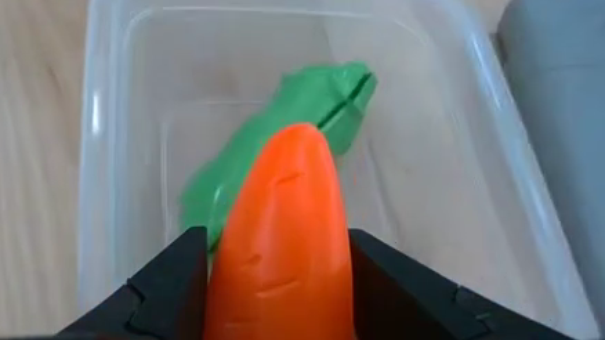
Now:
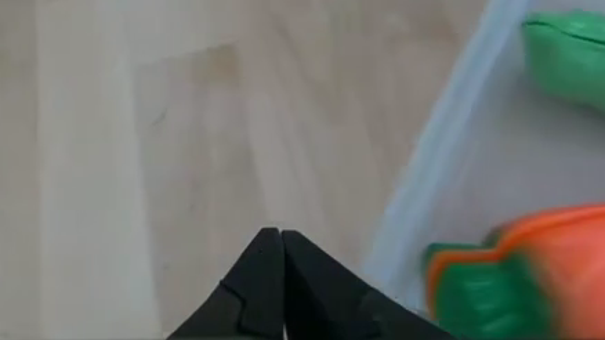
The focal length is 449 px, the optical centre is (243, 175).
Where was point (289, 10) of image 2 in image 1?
[59, 49]
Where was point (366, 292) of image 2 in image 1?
on the gripper
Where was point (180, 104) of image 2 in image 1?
out of view
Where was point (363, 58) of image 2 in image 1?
[137, 117]
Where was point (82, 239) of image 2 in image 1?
out of view
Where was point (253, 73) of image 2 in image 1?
[0, 120]
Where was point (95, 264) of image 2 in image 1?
out of view
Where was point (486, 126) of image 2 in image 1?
hidden
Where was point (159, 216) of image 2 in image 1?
out of view
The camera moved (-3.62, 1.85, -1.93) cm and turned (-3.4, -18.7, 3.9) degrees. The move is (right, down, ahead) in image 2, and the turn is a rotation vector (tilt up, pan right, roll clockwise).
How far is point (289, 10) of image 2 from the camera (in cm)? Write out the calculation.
In image 1: (59, 49)
Lens distortion: small
Corrected for the turn = (59, 49) rotated by (3.4, 18.7, -3.9) degrees = (205, 38)
Disparity in x = 205 - 289 = -84 px
Pixels from centre = 205 - 243 = -38 px
Depth = (focal length * move right - pixels from centre * move ahead) / disparity = (449 * (-3.62) - (-38) * (-1.93)) / (-84) = (-1625.38 - 73.34) / (-84) = -1698.72 / (-84) = 20.2 cm
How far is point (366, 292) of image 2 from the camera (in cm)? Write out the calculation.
In image 1: it moves with the camera, so can't triangulate
Estimated depth: about 7.3 cm
